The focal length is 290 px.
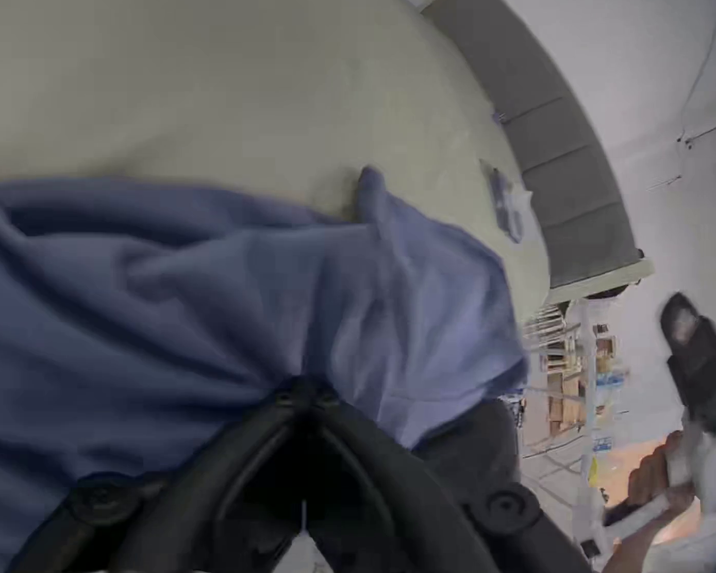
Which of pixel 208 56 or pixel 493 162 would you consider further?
pixel 493 162

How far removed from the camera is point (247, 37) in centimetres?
14.4

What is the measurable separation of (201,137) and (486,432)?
34.3cm

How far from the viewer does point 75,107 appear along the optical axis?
0.216 feet

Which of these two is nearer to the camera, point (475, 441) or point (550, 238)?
point (475, 441)

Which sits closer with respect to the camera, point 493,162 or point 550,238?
point 493,162

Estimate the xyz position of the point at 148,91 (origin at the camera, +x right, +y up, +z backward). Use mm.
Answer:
(-97, 93, -93)

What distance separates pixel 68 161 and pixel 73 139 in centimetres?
1.1

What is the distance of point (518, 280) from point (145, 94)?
0.608m

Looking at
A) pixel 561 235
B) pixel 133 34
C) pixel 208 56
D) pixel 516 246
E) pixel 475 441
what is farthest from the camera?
pixel 561 235

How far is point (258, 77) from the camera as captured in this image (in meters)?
0.147

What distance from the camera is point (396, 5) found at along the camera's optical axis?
50.8 cm

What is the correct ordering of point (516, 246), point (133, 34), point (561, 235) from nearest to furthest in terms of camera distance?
point (133, 34) < point (516, 246) < point (561, 235)

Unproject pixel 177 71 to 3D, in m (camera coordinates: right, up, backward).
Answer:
(-0.091, 0.113, -0.105)

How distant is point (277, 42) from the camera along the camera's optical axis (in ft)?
0.540

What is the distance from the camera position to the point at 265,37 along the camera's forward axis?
15.6 cm

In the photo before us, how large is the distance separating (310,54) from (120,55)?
0.161 m

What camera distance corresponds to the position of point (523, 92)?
2.118 feet

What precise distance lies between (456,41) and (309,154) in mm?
1002

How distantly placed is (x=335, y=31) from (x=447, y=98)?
0.988ft

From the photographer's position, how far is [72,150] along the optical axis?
6.8 cm

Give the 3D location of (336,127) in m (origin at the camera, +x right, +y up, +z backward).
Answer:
(-0.013, 0.118, -0.196)

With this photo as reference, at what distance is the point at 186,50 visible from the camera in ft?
0.354
